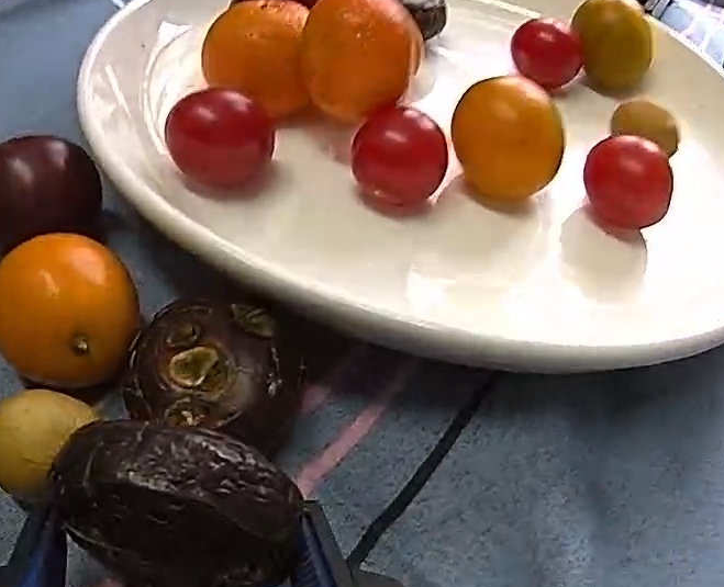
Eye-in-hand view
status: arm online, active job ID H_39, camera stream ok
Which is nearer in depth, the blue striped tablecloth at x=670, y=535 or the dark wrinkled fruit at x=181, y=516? The dark wrinkled fruit
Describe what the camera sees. A gripper is at a dark, wrinkled oval object beside other round produce, with a white plate of red, orange and greenish-yellow fruits behind it.
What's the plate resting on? A blue cloth with stripes
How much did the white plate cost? I can't tell the plate's price from a photo.
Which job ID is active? The active job ID is H_39.
